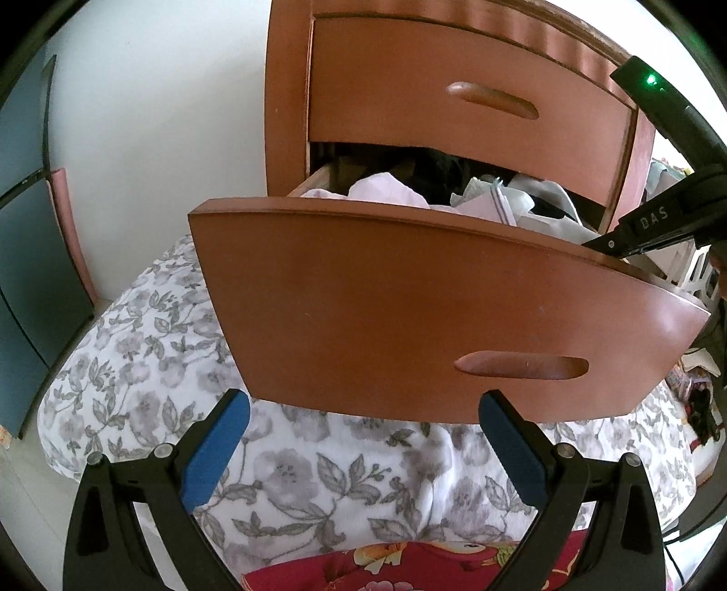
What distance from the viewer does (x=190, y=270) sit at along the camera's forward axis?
49.9 cm

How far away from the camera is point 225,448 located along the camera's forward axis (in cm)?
8.1

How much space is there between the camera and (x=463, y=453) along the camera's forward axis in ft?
0.882

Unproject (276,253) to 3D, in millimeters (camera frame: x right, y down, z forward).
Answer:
(-35, -24, 109)

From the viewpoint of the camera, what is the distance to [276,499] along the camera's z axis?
219 mm

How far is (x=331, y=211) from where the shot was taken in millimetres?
96

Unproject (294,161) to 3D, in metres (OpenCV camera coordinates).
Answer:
(-0.069, -0.153, 0.247)

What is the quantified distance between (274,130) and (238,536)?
15.66 inches

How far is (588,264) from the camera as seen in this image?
3.60 inches

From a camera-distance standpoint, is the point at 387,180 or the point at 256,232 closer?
the point at 256,232

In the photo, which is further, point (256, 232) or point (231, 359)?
point (231, 359)

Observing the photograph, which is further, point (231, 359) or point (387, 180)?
point (231, 359)

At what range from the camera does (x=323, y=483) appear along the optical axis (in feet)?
0.785

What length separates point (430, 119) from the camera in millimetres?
214

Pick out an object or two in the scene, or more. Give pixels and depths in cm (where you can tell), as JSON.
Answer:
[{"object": "blue-grey panel", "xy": [27, 273]}, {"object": "grey floral sheet", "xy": [150, 364], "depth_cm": 31.7}]

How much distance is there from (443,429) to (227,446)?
0.266 metres

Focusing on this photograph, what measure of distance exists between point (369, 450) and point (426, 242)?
0.245 meters

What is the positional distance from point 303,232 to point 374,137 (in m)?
0.196
